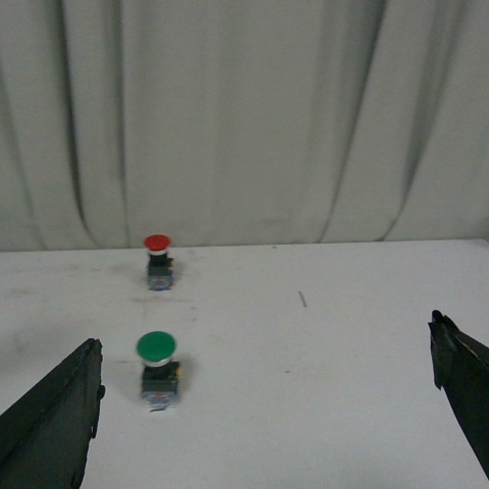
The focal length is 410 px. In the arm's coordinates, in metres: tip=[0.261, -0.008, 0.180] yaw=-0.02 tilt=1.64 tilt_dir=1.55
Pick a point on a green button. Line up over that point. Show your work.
Green button: at (157, 367)
Spot straight below the gripper: below the picture
Error right in the picture ≈ -0.065 m
Error up in the picture ≈ 0.216 m
Picture right, in the arm's axes = (cos(yaw), sin(yaw)) = (cos(-0.02), sin(-0.02)) = (1.000, -0.020)
Picture up, in the arm's axes = (-sin(yaw), cos(yaw)) = (0.020, 1.000)
Move = error right · picture right + error up · picture up = -0.065 · (1.000, -0.020) + 0.216 · (0.020, 1.000) = (-0.061, 0.217) m
Goal = tip + move = (0.261, -0.008) + (-0.061, 0.217) = (0.200, 0.209) m
Length of the move = √((-0.061)² + 0.217²) = 0.225 m
Lined up before moving (within 0.02 m)? 0.225 ≥ 0.02, so no
